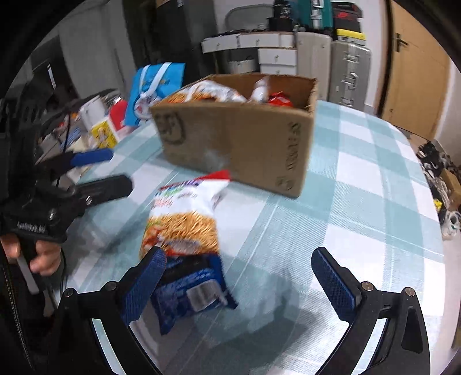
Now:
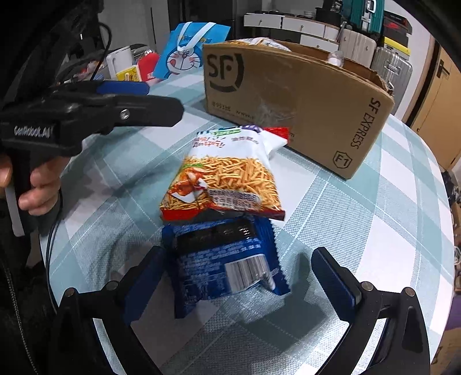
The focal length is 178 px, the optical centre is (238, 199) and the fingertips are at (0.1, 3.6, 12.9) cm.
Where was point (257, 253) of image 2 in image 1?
[209, 279]
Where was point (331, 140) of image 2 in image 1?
[269, 168]
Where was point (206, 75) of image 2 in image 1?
[158, 131]
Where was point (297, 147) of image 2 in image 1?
[246, 180]
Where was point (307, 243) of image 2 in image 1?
[258, 266]
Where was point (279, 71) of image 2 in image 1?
[210, 122]
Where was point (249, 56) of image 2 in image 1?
[184, 113]
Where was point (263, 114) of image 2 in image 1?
[210, 159]
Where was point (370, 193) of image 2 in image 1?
[324, 204]
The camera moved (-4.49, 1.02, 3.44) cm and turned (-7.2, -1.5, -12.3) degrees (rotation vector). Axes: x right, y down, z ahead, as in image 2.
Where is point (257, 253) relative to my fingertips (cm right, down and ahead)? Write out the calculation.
In image 1: (209, 279)
Lens distortion: too large to triangulate
Depth by eye ≈ 10.6 cm
Right of the camera ≈ 1.2 cm
Down from the camera ≈ 3.4 cm
From the fingertips = (right, down, depth) - fingertips = (1.2, 3.4, 10.6) - (0.1, 3.6, 12.9) = (1.1, -0.2, -2.3) cm
Between the fingers? yes
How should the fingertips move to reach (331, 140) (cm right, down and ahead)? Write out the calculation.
In image 1: (269, 168)
Lens distortion: too large to triangulate
Depth by eye ≈ 15.4 cm
Right of the camera ≈ 9.4 cm
Down from the camera ≈ -6.0 cm
From the fingertips = (right, down, depth) - fingertips = (9.4, -6.0, 15.4) - (0.1, 3.6, 12.9) = (9.3, -9.6, 2.5) cm
Between the fingers? no
